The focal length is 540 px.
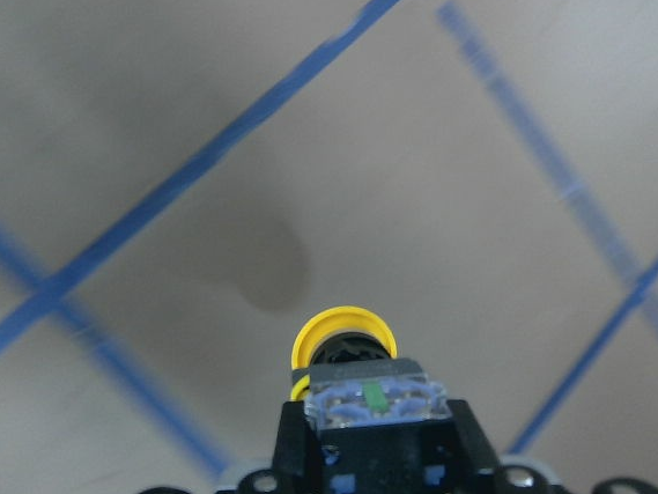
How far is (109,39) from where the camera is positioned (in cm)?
25.2

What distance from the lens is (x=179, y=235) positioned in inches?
10.26

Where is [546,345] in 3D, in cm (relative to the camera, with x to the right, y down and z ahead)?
(14.0, 6.3, 34.5)

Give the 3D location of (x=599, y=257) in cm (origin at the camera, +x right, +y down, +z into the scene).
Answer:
(18.5, 0.7, 36.5)

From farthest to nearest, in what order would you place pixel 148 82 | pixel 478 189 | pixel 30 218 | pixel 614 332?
pixel 614 332 → pixel 478 189 → pixel 148 82 → pixel 30 218

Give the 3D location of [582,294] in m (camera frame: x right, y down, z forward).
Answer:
(0.169, 0.032, 0.358)

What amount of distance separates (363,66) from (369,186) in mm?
68

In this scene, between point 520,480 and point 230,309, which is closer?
point 520,480

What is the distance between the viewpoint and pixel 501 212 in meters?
0.335

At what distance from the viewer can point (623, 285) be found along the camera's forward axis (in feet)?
1.226

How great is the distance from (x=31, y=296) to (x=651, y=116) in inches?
16.29

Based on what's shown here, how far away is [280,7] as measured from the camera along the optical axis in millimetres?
284

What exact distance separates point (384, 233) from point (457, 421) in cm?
17.4

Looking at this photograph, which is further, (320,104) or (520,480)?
(320,104)

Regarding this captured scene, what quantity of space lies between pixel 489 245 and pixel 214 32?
200 mm

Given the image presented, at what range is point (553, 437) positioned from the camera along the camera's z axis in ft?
1.131

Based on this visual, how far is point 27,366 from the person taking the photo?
9.20 inches

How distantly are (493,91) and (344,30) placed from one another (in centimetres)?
10.5

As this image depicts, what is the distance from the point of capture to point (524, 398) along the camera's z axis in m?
0.337

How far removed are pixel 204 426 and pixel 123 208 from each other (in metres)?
0.111

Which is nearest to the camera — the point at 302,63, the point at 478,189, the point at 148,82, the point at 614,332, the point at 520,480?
the point at 520,480

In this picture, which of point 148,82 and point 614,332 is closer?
point 148,82

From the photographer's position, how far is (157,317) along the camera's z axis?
255 millimetres
